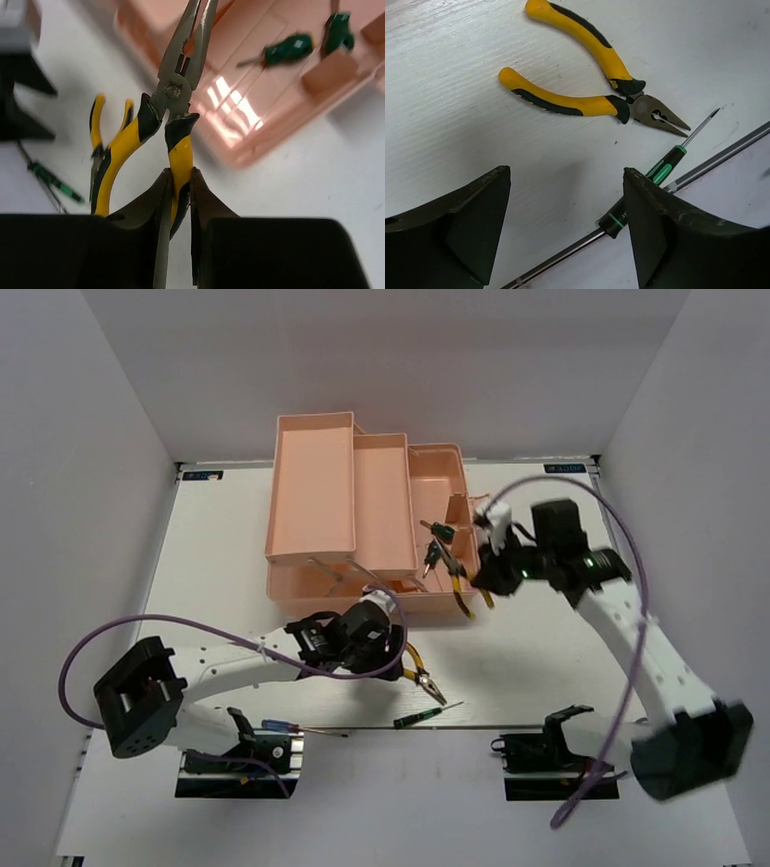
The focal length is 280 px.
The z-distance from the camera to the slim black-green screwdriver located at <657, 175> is 234 mm.
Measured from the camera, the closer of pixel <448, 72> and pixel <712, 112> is pixel <448, 72>.
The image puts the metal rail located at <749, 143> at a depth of 274 mm.
